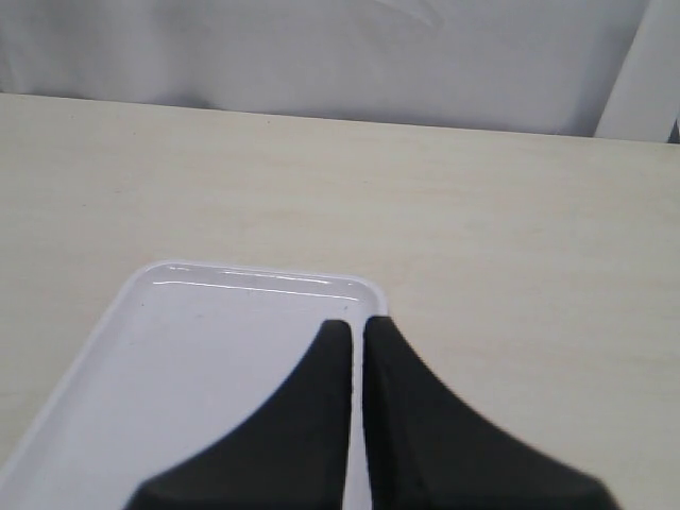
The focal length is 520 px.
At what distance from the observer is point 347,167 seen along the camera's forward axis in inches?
22.69

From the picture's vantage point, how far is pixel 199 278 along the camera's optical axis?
1.384 feet

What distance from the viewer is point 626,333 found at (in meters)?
0.40

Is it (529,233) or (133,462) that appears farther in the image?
(529,233)

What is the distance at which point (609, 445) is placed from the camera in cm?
32.3

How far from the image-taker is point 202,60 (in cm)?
65.3

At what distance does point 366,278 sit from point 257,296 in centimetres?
8.9

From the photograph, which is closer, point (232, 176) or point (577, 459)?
point (577, 459)

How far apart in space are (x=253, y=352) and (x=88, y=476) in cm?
12.0

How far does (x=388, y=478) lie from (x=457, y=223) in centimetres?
44.5

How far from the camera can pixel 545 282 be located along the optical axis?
1.441ft

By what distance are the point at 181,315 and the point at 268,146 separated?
0.893 ft

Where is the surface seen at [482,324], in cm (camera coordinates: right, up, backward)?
(10.8, -6.8, -39.6)

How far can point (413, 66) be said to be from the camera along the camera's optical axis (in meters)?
0.63

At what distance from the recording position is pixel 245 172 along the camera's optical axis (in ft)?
1.83

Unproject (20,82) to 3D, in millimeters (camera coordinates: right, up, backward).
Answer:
(-421, 202, -700)

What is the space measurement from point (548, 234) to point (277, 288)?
26.2 cm

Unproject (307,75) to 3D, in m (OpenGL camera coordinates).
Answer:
(-0.039, 0.197, -0.652)

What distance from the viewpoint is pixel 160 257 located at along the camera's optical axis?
1.441 ft

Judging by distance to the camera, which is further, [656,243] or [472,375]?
[656,243]

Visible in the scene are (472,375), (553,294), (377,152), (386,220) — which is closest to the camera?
(472,375)

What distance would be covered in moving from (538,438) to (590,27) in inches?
18.41

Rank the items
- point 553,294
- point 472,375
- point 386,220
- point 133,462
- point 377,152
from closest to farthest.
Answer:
point 133,462 → point 472,375 → point 553,294 → point 386,220 → point 377,152
